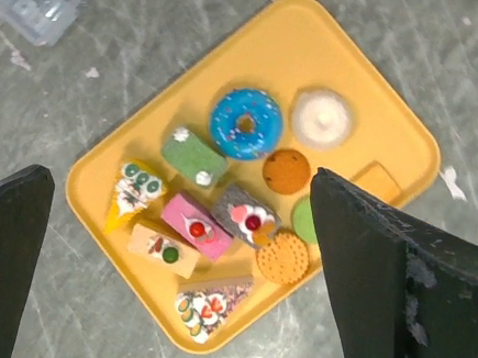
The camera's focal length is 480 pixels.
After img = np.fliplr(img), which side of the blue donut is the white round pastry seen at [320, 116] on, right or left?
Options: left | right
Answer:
left
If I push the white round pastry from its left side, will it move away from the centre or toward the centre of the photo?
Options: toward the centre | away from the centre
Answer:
away from the centre
